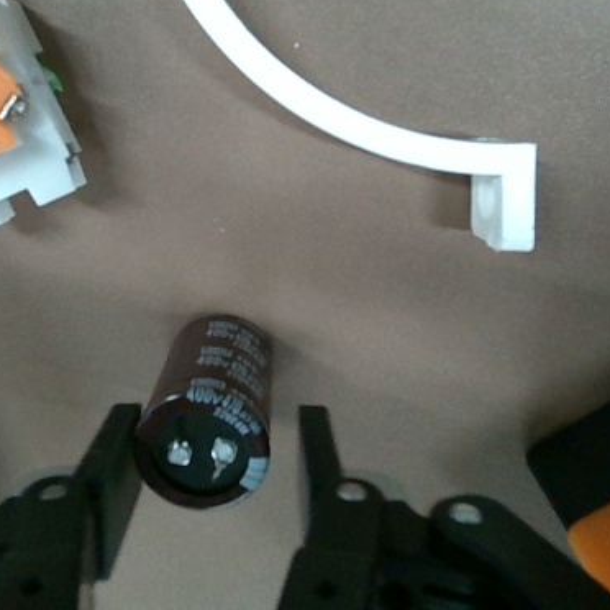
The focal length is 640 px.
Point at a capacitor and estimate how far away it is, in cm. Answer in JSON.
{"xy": [209, 405], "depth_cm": 13.1}
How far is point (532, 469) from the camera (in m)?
0.175
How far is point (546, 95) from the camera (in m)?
0.157
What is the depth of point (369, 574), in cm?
8.8
